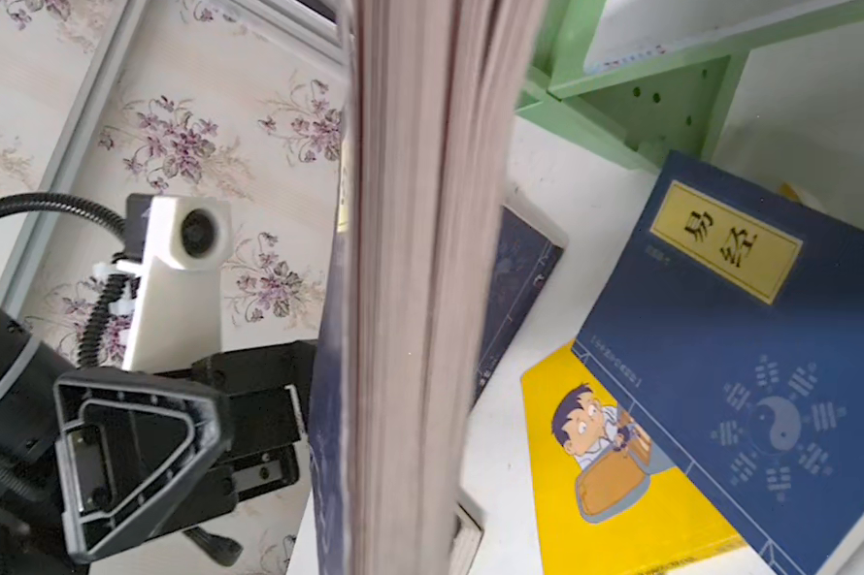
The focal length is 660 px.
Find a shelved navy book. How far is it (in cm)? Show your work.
Pixel: (802, 352)
Opposite edges: (672, 463), (863, 231)
Apparent size = √((863 − 672)² + (463 − 231)²) = 301 px
Real size ≈ 12.9 cm
Depth = focal length × real size / apparent size = 660 × 12.9 / 301 = 28.3 cm
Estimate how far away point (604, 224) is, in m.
0.48
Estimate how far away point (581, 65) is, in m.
0.33
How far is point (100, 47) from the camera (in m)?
0.77
